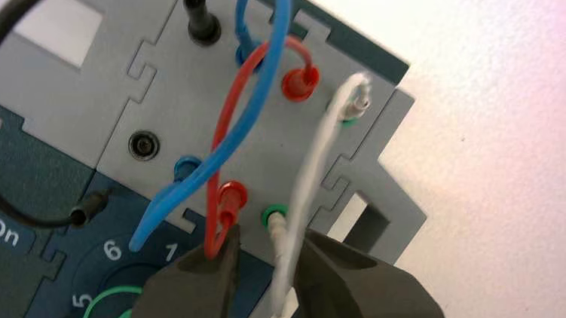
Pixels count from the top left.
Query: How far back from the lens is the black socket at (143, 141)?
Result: 14.3 centimeters
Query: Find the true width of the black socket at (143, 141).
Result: 1.4 centimeters
